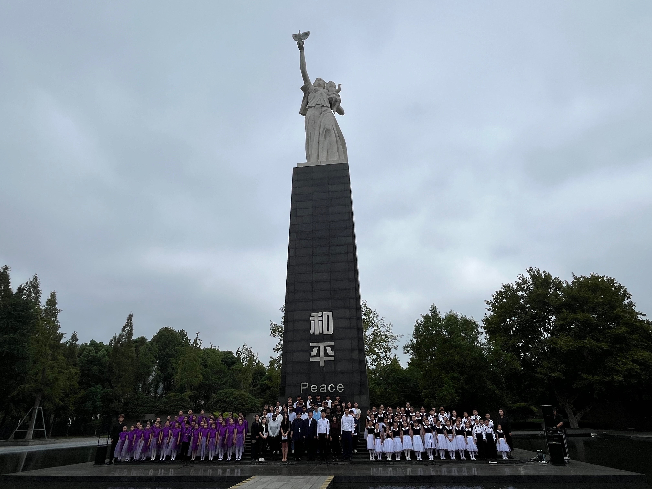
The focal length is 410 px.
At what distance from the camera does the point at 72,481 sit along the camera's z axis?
29.5 feet

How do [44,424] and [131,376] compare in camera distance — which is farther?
[131,376]

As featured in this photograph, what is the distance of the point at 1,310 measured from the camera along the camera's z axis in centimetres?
2136

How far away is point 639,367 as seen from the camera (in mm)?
22484

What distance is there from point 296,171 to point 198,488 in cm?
1319

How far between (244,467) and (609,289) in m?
25.3

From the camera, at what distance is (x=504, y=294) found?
29.2m

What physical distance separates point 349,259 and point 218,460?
8.06 m

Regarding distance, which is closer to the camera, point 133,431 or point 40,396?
point 133,431

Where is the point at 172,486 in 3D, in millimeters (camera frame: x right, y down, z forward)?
(-3143, 4933, 8445)

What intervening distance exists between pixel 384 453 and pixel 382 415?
95cm

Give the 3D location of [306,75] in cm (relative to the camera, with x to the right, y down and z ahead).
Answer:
(-98, -832, 2036)

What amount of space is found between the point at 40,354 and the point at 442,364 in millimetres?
24067

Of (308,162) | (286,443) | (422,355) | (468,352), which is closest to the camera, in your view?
(286,443)

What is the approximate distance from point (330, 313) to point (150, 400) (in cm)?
2198

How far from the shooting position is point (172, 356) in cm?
4791

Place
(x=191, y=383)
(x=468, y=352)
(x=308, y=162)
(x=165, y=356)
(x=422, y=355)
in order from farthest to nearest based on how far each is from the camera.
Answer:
1. (x=165, y=356)
2. (x=191, y=383)
3. (x=422, y=355)
4. (x=468, y=352)
5. (x=308, y=162)

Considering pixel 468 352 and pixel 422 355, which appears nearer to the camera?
pixel 468 352

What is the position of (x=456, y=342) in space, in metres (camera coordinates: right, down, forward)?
(7.69, 5.81, 24.44)

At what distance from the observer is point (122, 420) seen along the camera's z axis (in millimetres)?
12062

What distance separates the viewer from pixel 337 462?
10680 mm

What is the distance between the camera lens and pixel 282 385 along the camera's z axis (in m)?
14.4

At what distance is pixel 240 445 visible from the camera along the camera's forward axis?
11.4 m
